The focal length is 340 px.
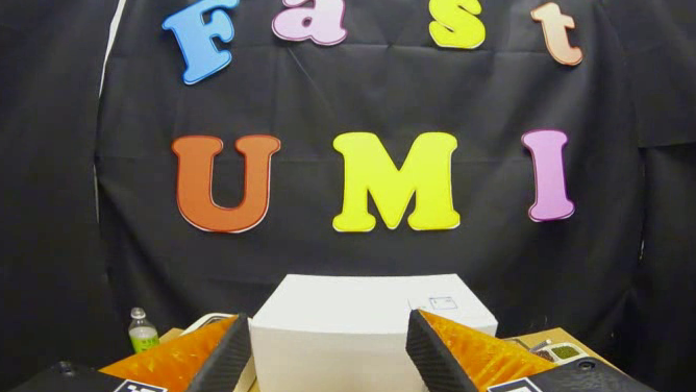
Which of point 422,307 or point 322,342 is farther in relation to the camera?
point 422,307

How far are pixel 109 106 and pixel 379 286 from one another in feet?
3.118

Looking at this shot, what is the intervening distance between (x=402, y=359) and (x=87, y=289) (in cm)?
86.2

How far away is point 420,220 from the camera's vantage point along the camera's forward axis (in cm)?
85.2

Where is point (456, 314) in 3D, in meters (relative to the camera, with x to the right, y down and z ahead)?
(0.181, 0.225, 0.503)

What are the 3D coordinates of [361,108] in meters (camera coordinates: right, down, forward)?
(0.036, -0.261, 0.854)

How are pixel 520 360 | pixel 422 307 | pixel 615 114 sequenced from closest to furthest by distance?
pixel 520 360
pixel 422 307
pixel 615 114

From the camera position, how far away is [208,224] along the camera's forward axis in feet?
2.733

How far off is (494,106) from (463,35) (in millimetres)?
266

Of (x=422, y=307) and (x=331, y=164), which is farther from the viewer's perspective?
(x=331, y=164)

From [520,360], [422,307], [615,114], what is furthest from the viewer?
[615,114]

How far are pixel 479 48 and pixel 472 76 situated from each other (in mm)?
117

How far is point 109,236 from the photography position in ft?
2.642

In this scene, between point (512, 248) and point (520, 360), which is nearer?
point (520, 360)

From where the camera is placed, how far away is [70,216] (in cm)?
67.7

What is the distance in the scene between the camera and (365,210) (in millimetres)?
855

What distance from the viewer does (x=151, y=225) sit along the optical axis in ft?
2.668

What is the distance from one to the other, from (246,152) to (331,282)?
17.21 inches

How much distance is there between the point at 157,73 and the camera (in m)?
0.828

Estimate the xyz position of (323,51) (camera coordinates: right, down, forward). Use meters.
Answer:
(-0.066, -0.455, 0.846)

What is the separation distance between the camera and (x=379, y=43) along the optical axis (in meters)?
0.856

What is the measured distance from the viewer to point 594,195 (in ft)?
2.657

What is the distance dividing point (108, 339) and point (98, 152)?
661mm
